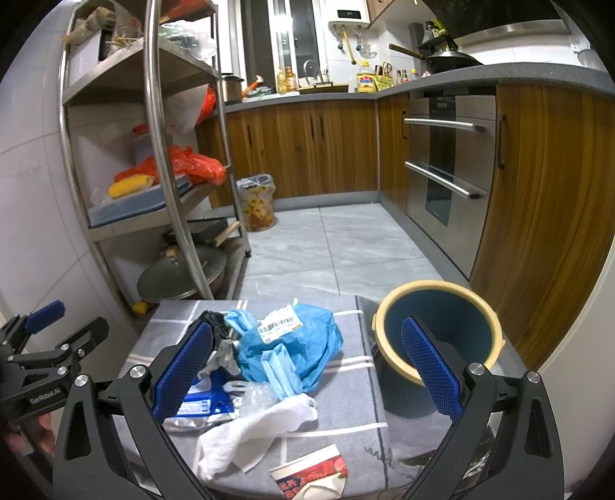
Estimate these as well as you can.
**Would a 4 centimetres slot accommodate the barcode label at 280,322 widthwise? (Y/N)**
N

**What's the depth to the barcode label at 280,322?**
15.9 inches

